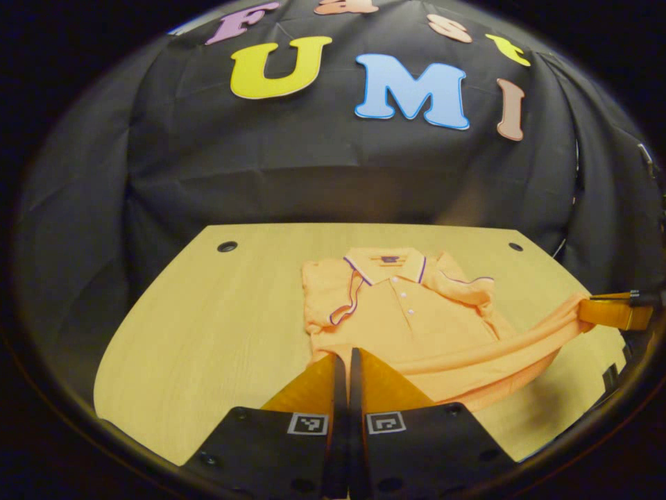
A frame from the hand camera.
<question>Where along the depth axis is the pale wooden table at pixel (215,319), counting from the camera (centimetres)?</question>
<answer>31.2 centimetres.</answer>
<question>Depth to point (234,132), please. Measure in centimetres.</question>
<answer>57.2 centimetres.</answer>
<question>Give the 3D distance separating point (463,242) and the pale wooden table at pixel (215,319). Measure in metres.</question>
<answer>0.655 metres.</answer>
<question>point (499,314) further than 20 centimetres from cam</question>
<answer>Yes.</answer>
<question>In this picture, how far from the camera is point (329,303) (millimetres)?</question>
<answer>329 millimetres.</answer>
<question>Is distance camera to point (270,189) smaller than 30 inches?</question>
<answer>Yes.</answer>
